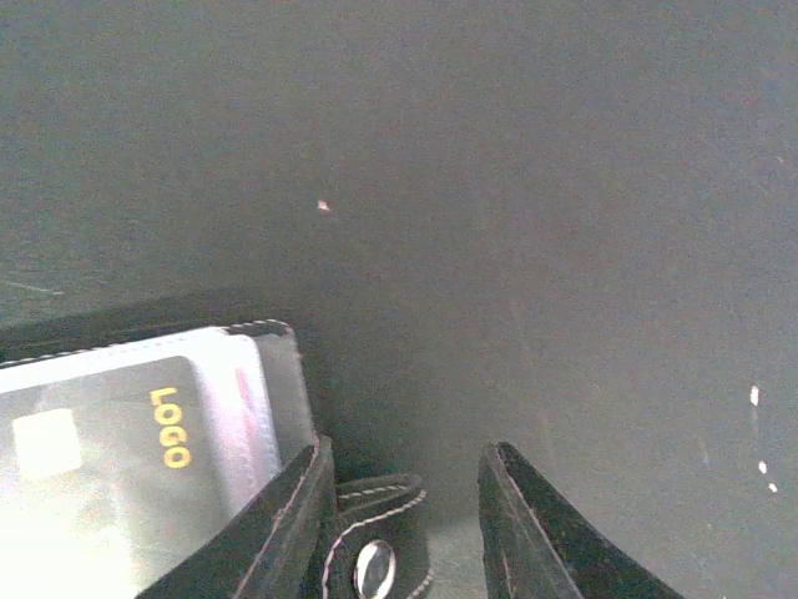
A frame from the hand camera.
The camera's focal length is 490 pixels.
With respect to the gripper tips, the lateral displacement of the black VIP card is 5.9 centimeters to the left.
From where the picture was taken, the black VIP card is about 9.5 centimeters away.
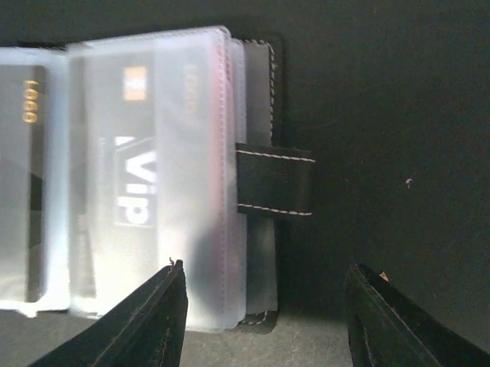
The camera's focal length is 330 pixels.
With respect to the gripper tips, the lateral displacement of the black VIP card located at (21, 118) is 8.8 centimeters to the left.
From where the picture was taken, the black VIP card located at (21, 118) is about 11.5 centimeters away.
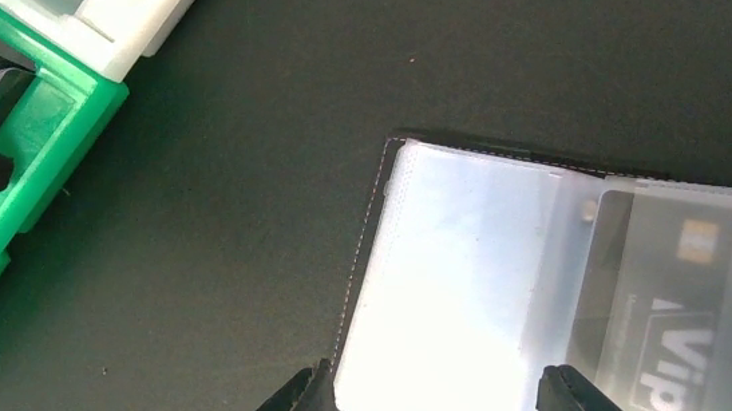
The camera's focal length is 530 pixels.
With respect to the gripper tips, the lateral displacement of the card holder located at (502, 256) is 2.1 centimeters to the right.
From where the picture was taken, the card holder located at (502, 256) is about 16.4 centimeters away.
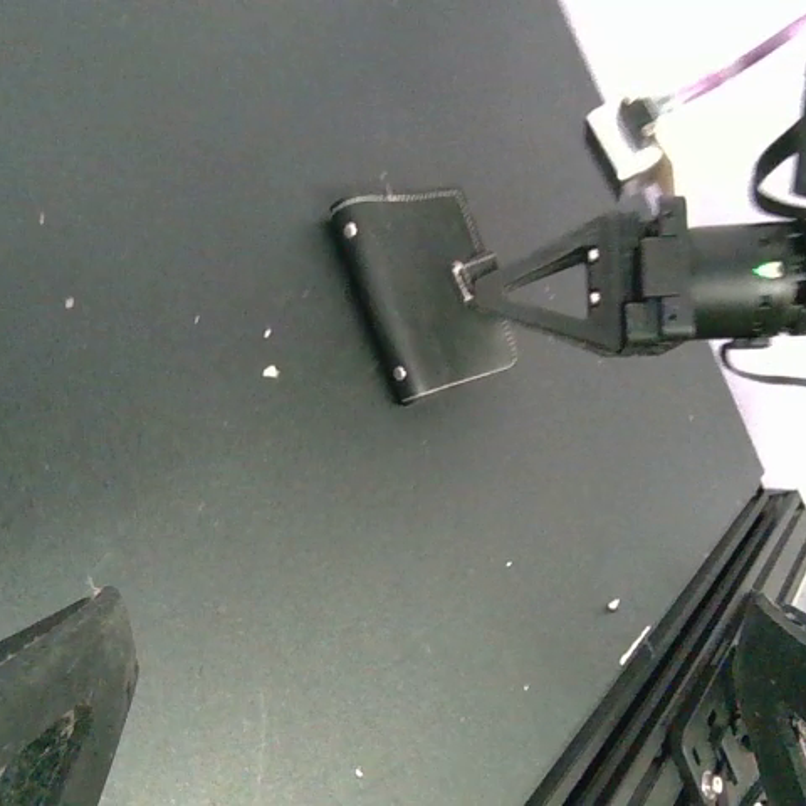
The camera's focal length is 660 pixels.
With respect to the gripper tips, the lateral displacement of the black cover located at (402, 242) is 1.9 centimeters to the left.
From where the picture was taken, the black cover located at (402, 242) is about 32.9 centimeters away.
